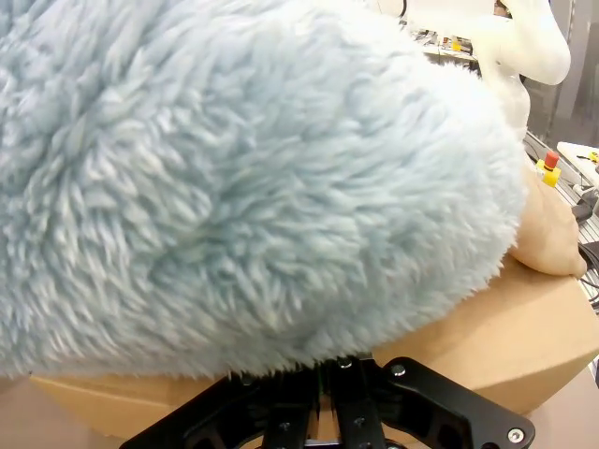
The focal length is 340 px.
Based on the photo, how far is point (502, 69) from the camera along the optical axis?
55.3 cm

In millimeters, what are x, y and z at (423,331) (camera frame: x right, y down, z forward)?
(67, 56, 169)

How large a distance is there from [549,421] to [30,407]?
444 millimetres

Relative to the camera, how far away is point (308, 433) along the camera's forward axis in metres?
0.076

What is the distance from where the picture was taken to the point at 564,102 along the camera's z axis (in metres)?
2.506

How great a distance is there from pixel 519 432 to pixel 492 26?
73.7cm

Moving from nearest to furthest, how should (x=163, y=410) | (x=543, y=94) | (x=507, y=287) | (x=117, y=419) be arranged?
(x=163, y=410) → (x=117, y=419) → (x=507, y=287) → (x=543, y=94)

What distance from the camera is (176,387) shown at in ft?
0.473

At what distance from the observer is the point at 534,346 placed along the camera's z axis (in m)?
0.153

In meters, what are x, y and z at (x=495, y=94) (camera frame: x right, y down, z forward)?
(0.403, -0.273, 0.575)

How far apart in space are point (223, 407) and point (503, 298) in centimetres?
17.9

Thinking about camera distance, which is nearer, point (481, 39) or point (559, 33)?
point (559, 33)

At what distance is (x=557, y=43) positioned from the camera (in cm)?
40.5

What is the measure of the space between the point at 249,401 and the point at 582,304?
0.735 feet

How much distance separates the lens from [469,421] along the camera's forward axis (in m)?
0.070

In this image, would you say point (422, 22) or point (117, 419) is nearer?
point (117, 419)

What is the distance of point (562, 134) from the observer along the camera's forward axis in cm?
262.5

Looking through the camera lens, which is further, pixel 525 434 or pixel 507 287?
pixel 507 287

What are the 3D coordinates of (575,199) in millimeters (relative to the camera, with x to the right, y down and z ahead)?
(749, -78, 698)

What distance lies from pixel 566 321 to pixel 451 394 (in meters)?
0.150

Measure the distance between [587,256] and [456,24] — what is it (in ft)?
6.098

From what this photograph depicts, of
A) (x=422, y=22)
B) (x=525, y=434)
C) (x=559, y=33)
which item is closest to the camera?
(x=525, y=434)

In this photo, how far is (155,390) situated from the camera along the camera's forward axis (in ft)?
0.464
